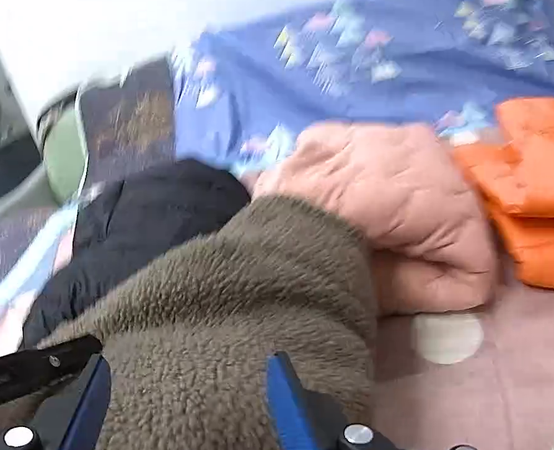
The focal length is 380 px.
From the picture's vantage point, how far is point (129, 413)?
0.443ft

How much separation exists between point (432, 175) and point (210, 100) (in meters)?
0.992

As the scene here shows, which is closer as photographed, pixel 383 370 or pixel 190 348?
pixel 190 348

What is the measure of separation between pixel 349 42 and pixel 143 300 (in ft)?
3.620

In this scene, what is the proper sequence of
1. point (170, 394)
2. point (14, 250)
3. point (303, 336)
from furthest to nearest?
point (14, 250) > point (303, 336) > point (170, 394)

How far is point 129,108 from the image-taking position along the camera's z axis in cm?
129.4

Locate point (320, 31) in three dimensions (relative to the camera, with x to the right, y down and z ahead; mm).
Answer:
(163, -600, 1087)

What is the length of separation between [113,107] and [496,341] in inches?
55.64

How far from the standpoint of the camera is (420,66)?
39.91 inches

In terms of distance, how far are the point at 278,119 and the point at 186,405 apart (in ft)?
3.570

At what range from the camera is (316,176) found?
0.328m

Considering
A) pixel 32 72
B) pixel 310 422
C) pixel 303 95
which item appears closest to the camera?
pixel 310 422

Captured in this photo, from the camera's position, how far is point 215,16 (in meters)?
1.239

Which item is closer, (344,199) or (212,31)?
(344,199)

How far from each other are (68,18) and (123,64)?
0.383m

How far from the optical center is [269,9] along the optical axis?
46.85 inches

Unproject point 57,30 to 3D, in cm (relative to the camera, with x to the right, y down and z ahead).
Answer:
(-93.5, -93.8, 137.9)

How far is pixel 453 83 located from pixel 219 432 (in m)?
1.138

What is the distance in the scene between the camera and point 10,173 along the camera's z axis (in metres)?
2.787

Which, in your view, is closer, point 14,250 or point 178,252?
point 178,252

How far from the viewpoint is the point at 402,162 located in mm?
336

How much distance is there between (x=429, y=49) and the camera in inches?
39.26

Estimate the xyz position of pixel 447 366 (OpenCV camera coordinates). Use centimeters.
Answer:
(13.0, 9.7, 24.9)
